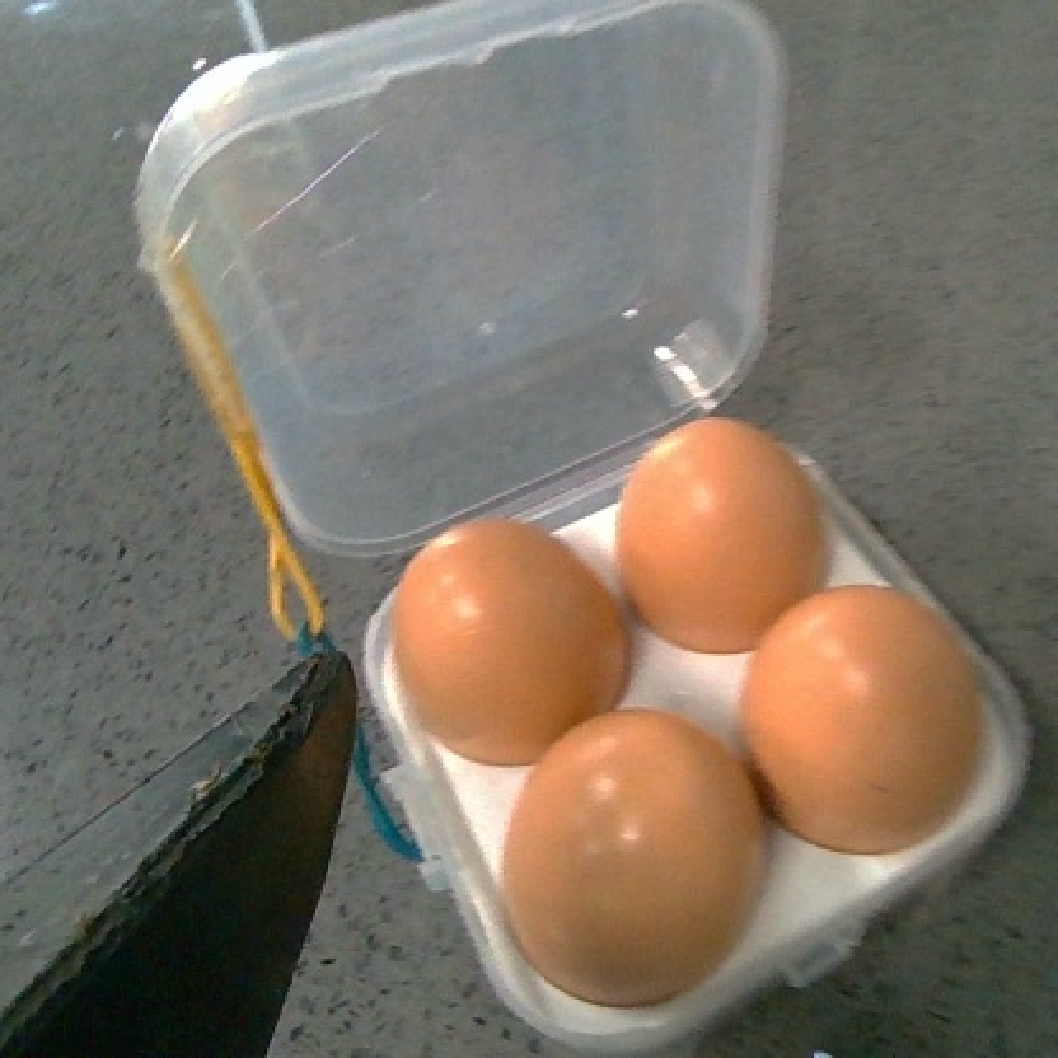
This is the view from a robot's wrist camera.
1. Depth comparison between the box at x=985, y=779 and the brown egg at x=629, y=850: which is farther? Format: JSON
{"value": "box"}
2. How about the brown egg at x=629, y=850, does it exceed 2 centimetres across? Format: JSON
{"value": true}
3. Distance from the brown egg at x=629, y=850 to the box at x=985, y=779 (centimetres)? Format: JSON
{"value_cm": 7}
